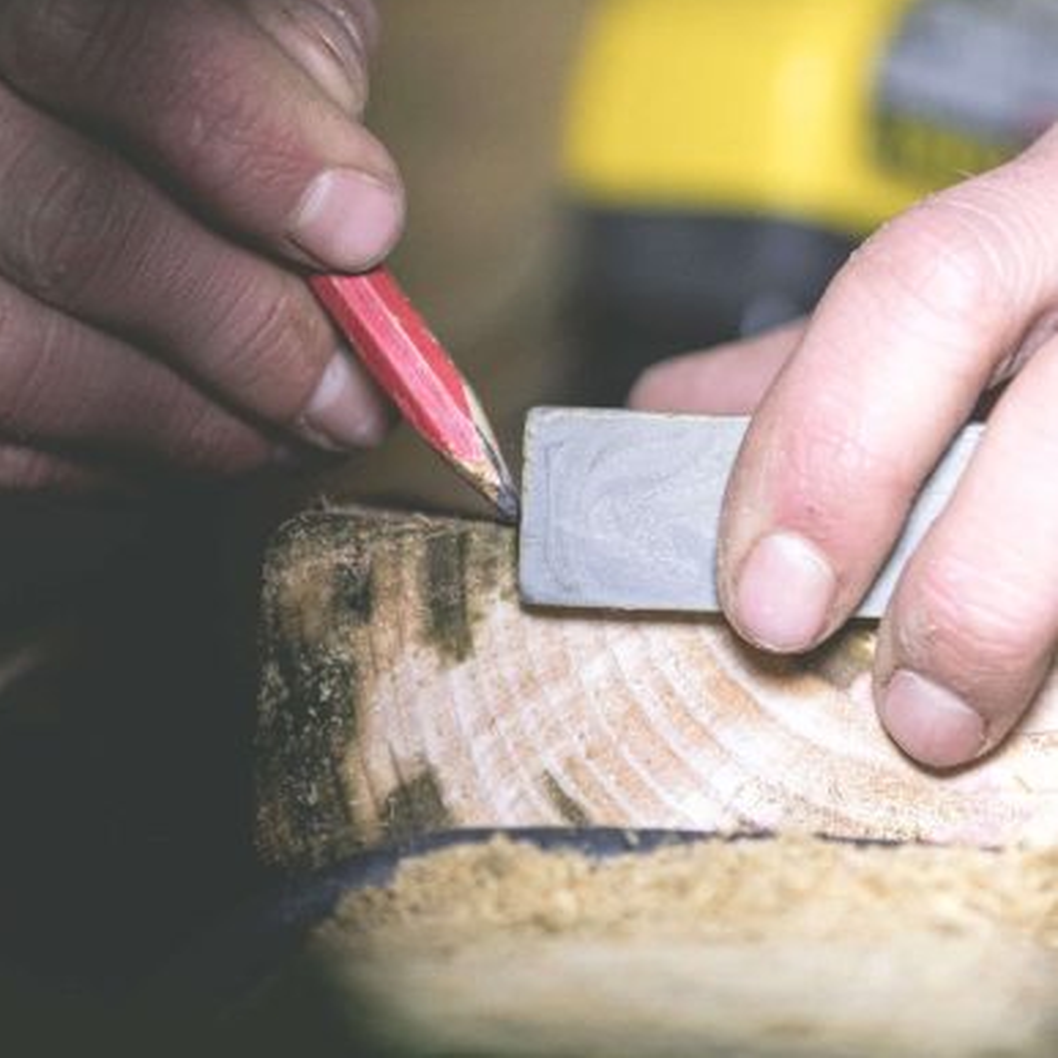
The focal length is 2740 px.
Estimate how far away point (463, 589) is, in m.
0.294
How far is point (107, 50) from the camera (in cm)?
28.9
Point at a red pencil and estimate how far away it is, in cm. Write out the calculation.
Position in the image: (419, 378)
Opposite edges: (340, 274), (518, 515)
Apparent size = sqrt((518 - 340)^2 + (515 - 274)^2) = 300 px
Physical size: about 3.3 cm
Distance = focal length * physical size / apparent size = 2740 * 3.3 / 300 = 30.1 cm
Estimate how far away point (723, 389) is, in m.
0.380
